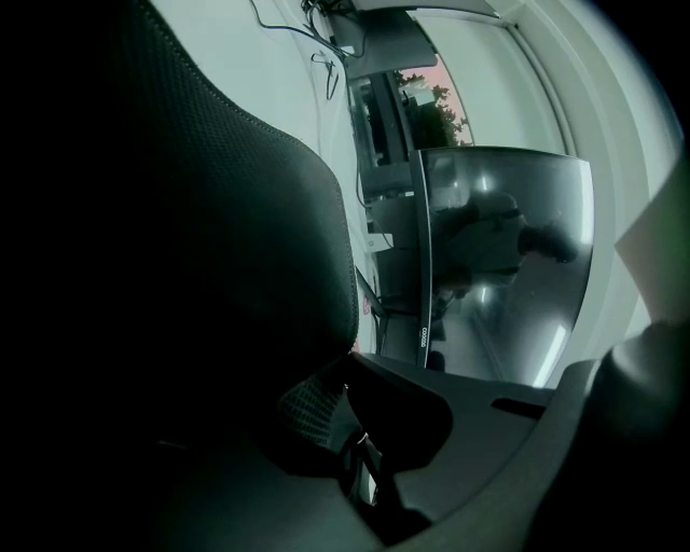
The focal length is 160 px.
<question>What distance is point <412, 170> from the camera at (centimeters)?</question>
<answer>20.7 cm.</answer>
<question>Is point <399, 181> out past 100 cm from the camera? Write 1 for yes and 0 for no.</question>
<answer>0</answer>
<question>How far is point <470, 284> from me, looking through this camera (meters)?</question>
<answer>0.223 m.</answer>
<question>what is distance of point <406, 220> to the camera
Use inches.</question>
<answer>13.0 in.</answer>
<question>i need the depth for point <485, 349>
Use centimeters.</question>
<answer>23.9 cm.</answer>
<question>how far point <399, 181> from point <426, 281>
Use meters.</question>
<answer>0.554 m.</answer>
